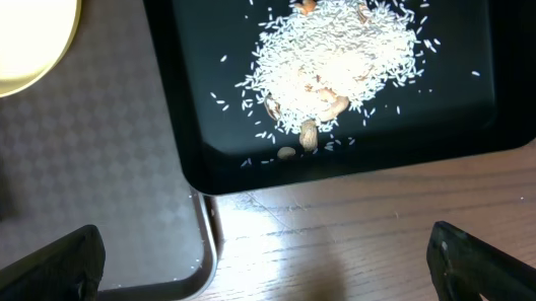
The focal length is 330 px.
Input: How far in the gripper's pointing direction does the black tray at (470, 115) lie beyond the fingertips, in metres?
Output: 0.184 metres along the approach axis.
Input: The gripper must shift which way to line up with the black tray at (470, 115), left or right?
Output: It's right for the black tray at (470, 115).
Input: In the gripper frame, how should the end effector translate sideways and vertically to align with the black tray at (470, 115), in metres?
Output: It's 0.175 metres right and 0.029 metres down in the gripper's frame.
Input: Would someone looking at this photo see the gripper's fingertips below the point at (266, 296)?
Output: No.
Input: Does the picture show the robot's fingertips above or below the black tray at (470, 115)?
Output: The robot's fingertips appear below the black tray at (470, 115) in the picture.
